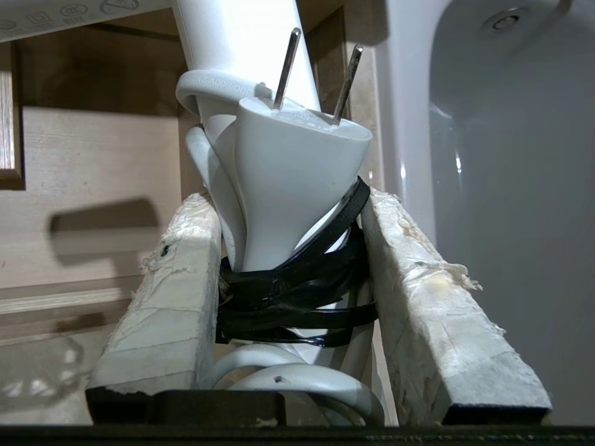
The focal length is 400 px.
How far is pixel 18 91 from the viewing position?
0.527m

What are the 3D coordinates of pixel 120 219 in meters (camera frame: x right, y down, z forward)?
(-0.285, -0.006, 0.618)

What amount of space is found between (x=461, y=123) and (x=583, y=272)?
1.484 feet

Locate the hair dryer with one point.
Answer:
(245, 37)

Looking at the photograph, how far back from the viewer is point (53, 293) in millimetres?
530

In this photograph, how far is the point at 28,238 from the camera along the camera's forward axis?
1.790 feet

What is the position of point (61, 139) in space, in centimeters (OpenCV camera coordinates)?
(-36.0, -12.7, 57.4)

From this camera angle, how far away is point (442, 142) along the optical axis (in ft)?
3.554

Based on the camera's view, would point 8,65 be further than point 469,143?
No

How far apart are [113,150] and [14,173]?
163 mm

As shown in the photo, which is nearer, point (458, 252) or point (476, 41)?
point (476, 41)

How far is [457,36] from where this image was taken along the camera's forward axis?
0.782 meters

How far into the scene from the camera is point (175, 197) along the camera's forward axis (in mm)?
666

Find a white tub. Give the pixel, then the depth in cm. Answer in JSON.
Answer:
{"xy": [530, 185], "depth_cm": 99.7}

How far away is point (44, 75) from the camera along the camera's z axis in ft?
1.842

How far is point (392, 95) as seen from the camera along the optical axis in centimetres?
50.7

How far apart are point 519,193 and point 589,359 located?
39.6 centimetres

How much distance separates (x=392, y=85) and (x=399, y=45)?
0.182 ft

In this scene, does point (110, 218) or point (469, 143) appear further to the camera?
point (469, 143)
